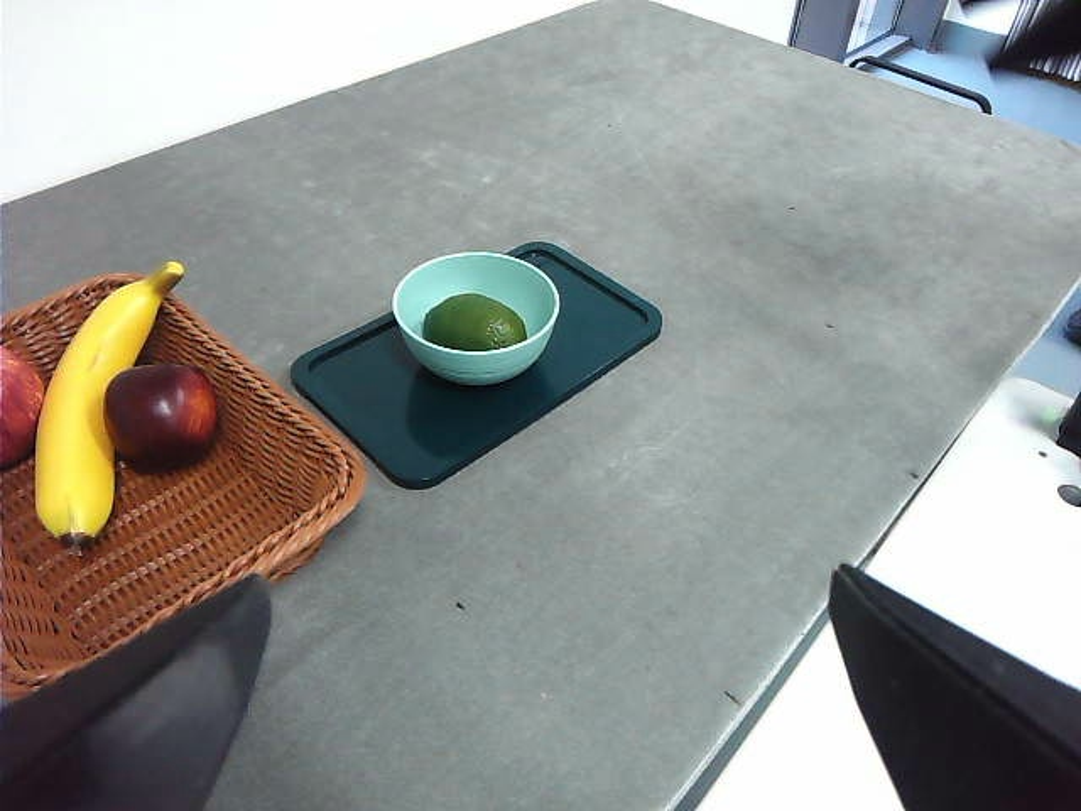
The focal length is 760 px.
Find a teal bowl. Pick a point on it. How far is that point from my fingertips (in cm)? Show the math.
Where the fingertips would meet: pixel (558, 590), depth: about 12.3 cm
Teal bowl: pixel (500, 277), depth: about 60.1 cm
Ahead = object depth - fingertip depth = 60.1 - 12.3 = 47.8 cm
Right of the fingertips: about -4.2 cm
Down from the fingertips: about -13.0 cm
Distance = sqrt(ahead^2 + right^2 + down^2) = sqrt(47.8^2 + (-4.2)^2 + (-13.0)^2) = 49.7 cm
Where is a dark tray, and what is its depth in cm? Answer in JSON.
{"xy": [423, 426], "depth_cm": 54.3}
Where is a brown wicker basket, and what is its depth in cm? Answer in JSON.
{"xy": [230, 516], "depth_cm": 47.5}
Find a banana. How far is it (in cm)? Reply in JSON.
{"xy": [73, 457], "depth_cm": 45.4}
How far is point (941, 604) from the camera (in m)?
0.462
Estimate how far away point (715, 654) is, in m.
0.432
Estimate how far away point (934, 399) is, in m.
0.587
